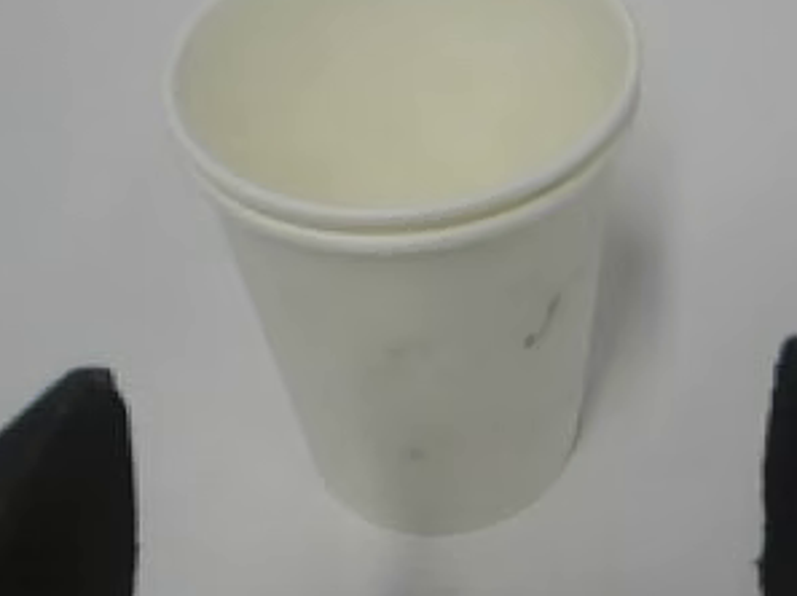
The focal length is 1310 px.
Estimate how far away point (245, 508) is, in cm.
24.9
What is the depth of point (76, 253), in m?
0.303
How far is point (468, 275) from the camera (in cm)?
19.0
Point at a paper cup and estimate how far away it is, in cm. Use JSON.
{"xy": [403, 106], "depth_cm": 23.8}
